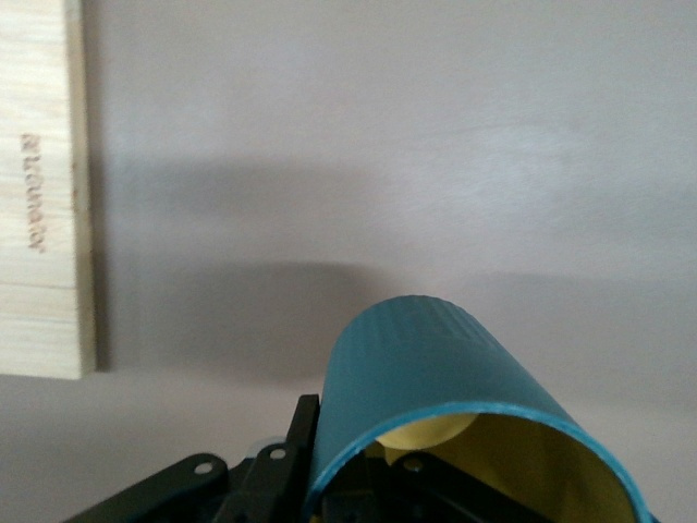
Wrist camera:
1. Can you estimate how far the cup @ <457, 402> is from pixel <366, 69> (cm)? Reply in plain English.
A string stretched from pixel <366, 69> to the cup @ <457, 402> would measure 21.2 cm.
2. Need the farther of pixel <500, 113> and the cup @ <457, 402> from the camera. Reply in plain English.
Between pixel <500, 113> and the cup @ <457, 402>, the greater distance from the camera belongs to pixel <500, 113>.
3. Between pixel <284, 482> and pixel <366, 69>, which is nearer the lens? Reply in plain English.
In the depth comparison of pixel <366, 69> and pixel <284, 482>, the closer one is pixel <284, 482>.
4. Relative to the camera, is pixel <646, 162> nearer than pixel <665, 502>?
Yes
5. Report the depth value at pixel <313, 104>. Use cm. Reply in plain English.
From where the picture was taken, pixel <313, 104> is about 25.1 cm away.
